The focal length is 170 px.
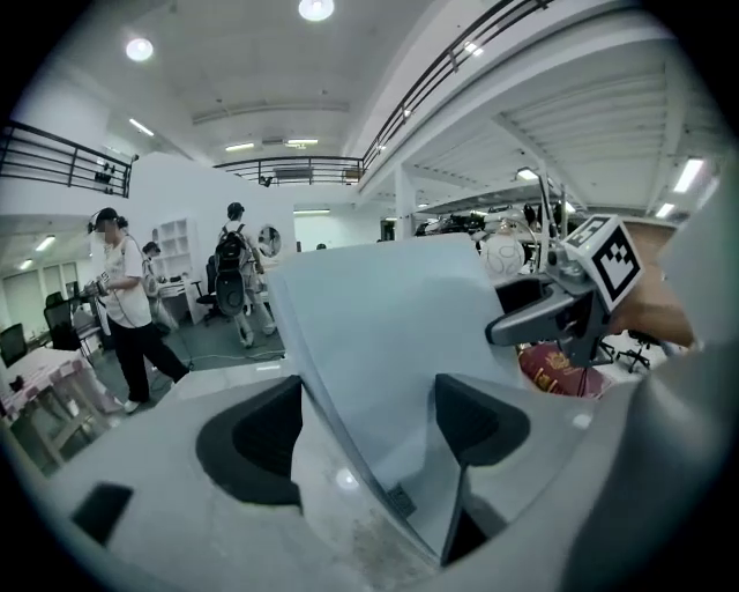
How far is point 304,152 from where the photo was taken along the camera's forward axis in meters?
6.118

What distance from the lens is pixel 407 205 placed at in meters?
2.600

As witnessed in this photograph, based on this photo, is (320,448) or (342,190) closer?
(320,448)

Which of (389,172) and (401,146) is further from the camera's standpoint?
(389,172)

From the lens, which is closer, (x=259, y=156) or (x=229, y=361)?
(x=229, y=361)

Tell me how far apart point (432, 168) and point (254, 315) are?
4.391 m

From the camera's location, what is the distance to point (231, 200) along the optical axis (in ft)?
8.203

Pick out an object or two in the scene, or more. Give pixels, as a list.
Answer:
- mezzanine railing [288, 169]

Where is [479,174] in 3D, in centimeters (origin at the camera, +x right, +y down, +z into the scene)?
(229.9, -240.8, 287.5)

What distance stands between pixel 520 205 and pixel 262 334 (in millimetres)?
3618

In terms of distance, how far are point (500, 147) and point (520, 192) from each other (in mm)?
1542

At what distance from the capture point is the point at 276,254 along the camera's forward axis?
118.76 inches

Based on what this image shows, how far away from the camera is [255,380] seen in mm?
378

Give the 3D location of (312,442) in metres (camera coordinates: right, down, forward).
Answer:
(-0.100, 0.267, 0.238)

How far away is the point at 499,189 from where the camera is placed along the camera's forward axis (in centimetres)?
118.6

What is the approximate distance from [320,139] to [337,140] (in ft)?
2.418

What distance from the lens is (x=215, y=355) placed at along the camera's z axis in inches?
62.00

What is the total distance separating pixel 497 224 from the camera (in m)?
1.273
